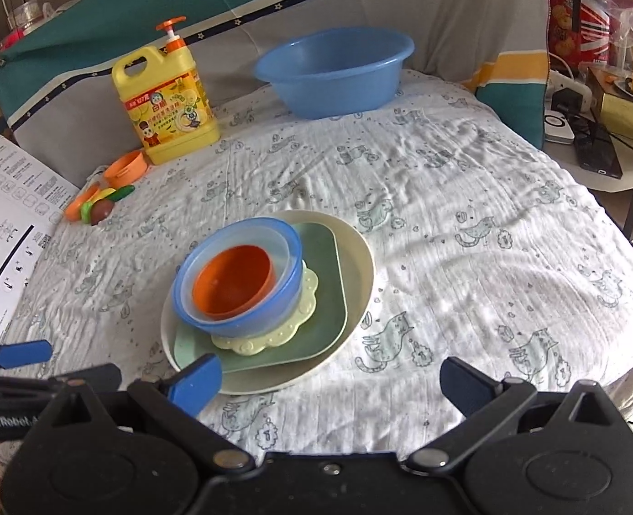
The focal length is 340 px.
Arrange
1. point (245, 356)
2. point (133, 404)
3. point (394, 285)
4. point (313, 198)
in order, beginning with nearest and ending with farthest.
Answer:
point (133, 404) → point (245, 356) → point (394, 285) → point (313, 198)

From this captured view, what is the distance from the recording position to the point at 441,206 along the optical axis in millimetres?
307

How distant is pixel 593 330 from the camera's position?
0.176 m

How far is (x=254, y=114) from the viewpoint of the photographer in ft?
1.986

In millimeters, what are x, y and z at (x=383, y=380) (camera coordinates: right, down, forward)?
(41, 76, 199)

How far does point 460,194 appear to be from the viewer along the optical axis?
31.4cm

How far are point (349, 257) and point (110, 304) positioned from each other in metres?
0.274

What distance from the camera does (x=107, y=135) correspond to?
0.673 m

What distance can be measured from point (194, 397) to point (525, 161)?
399 millimetres

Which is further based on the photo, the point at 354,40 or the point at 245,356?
the point at 354,40

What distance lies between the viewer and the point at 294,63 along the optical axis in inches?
23.17

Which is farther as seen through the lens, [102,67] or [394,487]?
[102,67]

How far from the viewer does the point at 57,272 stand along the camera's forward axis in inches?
17.12

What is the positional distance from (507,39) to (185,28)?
629 mm

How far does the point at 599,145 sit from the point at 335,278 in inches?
20.12

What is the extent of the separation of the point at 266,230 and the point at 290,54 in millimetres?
490

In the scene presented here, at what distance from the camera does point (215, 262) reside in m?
0.261

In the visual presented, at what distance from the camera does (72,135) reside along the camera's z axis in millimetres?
659

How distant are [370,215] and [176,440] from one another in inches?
11.18

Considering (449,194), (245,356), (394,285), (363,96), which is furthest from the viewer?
(363,96)

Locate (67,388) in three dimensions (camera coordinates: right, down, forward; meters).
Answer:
(-0.070, 0.035, 0.070)

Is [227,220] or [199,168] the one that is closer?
[227,220]

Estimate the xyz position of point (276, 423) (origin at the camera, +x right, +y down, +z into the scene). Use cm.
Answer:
(-2.5, 10.2, 19.2)
